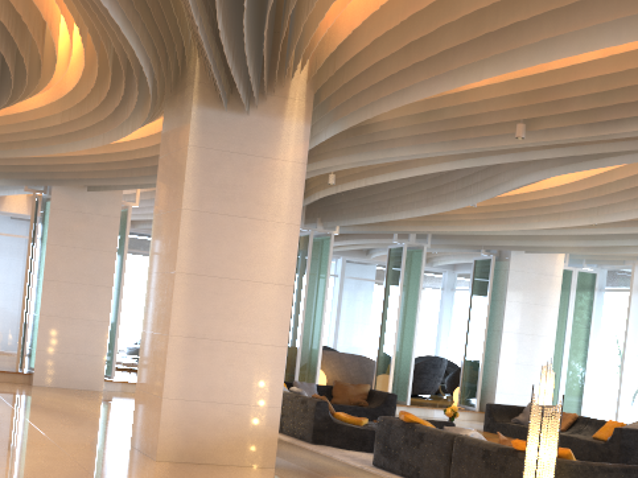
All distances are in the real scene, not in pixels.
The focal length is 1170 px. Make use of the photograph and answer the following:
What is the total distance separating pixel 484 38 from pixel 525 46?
334mm

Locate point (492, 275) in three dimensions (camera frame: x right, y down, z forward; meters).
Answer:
(3.52, 0.75, 23.98)

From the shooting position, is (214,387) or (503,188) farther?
(503,188)

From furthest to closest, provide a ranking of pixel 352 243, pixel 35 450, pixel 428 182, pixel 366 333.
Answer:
pixel 366 333 > pixel 352 243 > pixel 428 182 > pixel 35 450

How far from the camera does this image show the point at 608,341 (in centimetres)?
2482

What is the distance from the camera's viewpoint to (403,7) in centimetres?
910

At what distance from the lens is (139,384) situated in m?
12.4

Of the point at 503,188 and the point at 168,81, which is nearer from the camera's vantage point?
the point at 168,81

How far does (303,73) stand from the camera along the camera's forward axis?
12089mm

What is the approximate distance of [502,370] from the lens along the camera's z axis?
23.7 metres

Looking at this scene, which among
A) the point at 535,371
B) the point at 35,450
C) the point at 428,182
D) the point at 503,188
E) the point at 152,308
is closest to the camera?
the point at 35,450

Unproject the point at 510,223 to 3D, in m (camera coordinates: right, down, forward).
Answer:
(3.18, -0.24, 19.67)

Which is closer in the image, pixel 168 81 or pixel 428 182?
pixel 168 81

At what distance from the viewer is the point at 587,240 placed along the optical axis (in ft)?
69.7

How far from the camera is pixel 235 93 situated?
11830 millimetres

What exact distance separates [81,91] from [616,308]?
47.4ft

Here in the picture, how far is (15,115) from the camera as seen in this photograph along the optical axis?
633 inches

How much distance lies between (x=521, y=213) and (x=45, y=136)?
305 inches

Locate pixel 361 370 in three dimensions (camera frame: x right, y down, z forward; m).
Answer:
(0.92, 2.86, 25.34)

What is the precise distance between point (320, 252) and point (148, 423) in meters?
11.6

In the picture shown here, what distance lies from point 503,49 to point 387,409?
11.0 metres

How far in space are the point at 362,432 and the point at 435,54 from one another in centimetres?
609

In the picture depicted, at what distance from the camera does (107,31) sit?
31.8 feet
